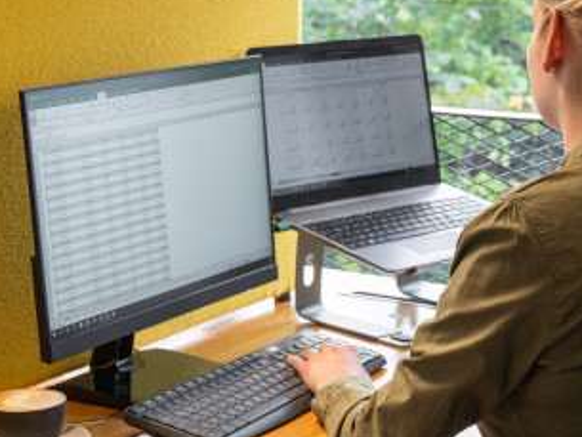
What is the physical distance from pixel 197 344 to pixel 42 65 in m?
0.41

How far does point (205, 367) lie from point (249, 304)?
0.34 m

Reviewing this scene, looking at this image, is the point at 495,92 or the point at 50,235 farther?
the point at 495,92

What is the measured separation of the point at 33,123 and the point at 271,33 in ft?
2.13

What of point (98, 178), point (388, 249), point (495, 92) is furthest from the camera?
point (495, 92)

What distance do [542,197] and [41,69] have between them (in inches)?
24.6

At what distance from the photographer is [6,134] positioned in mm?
1467

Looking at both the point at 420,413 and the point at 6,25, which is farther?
the point at 6,25

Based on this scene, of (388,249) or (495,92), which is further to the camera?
(495,92)

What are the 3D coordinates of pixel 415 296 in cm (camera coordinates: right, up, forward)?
(17, -11, 190)

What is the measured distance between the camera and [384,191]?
1.94 metres

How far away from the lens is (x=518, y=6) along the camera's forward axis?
522 cm

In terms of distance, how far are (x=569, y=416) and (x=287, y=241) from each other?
35.2 inches

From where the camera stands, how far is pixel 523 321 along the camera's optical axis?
1126 mm

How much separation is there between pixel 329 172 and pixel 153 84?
1.46 ft

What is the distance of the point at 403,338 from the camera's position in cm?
170

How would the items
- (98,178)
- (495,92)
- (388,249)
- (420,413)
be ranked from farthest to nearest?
(495,92) > (388,249) > (98,178) > (420,413)

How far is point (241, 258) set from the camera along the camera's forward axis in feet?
5.39

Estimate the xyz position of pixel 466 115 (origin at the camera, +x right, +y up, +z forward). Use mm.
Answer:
(263, 154, 2046)

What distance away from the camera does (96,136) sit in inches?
55.8

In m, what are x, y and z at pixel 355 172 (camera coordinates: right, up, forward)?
(0.09, 0.06, 1.91)

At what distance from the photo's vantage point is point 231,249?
1626 mm

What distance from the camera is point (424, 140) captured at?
1.99 m
